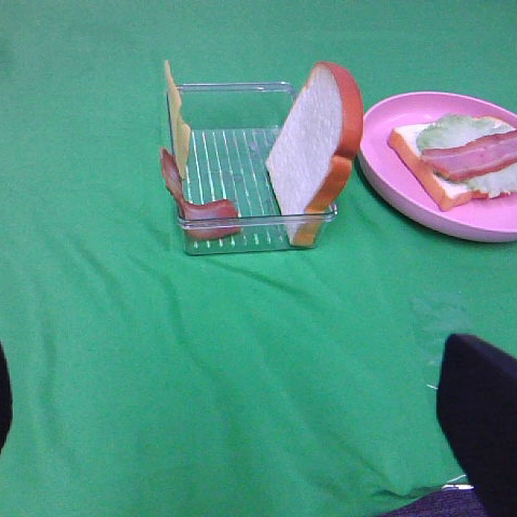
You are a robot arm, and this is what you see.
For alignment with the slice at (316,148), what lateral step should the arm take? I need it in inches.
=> right 3.1 inches
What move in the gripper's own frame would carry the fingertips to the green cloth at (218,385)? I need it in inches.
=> left 0.0 inches, then down 6.5 inches, then forward 8.7 inches
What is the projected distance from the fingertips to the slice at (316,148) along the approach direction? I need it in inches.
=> about 12.8 inches
